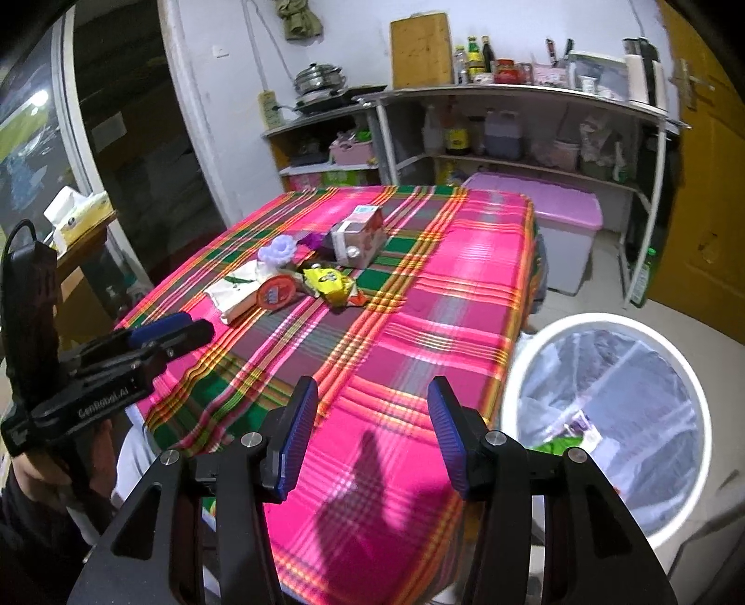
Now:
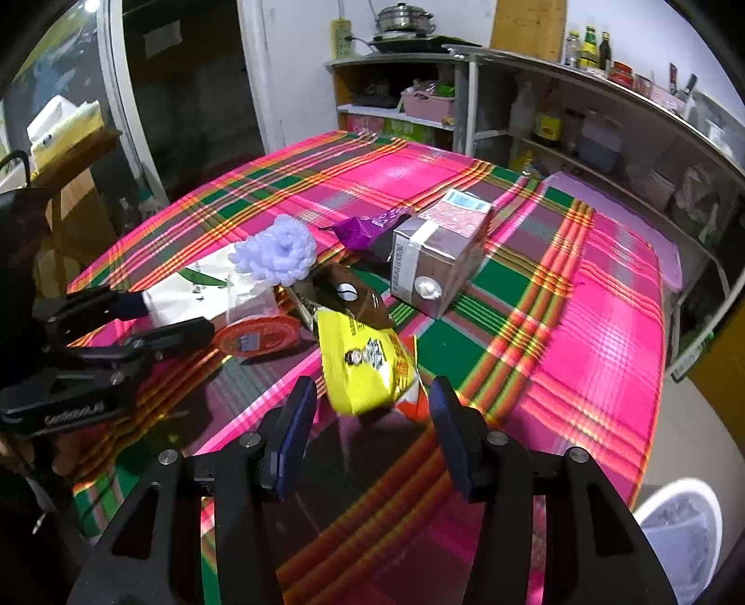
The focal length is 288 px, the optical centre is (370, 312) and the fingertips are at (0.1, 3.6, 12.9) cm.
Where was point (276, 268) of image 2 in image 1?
[280, 255]
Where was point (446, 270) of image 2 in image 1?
[357, 239]
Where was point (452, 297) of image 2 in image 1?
[371, 257]
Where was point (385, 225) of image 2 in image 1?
[327, 233]
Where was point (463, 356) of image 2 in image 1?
[380, 279]
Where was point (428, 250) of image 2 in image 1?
[346, 233]
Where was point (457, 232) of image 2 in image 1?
[359, 222]
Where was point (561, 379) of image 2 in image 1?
[437, 273]
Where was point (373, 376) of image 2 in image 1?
[332, 283]
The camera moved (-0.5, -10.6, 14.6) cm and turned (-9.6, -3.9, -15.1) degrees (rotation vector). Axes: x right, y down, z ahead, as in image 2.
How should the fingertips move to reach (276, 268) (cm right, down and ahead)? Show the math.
Match in image 1: (280, 255)
Lens distortion: too large to triangulate
Depth: about 13.1 cm
Right of the camera: about -4.5 cm
Down from the camera: about -2.1 cm
From the fingertips = (right, down, depth) - fingertips = (-4.5, -2.1, 13.1) - (0.1, 3.6, 12.9) = (-4.6, -5.7, 0.2) cm
Between the fingers? no
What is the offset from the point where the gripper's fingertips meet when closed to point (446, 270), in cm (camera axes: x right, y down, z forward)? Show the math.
Match in image 1: (357, 239)
Lens distortion: small
With the camera's turn undone = (357, 239) rotated by (9.6, 3.9, 15.1) degrees = (404, 187)
Shift in y = 187 - 270 = -83 px
Pixels from centre = 187 - 312 = -125 px
Depth = (focal length * move down - pixels from centre * move ahead) / shift = (288 * (-10.6) - (-125) * 14.6) / (-83) = (-3052.8 - (-1825)) / (-83) = -1227.8 / (-83) = 14.8 cm
Right of the camera: about 4.0 cm
Down from the camera: about -2.3 cm
From the fingertips = (right, down, depth) - fingertips = (4.0, -2.3, 14.8) - (0.1, 3.6, 12.9) = (3.9, -5.9, 1.9) cm
Between the fingers? no
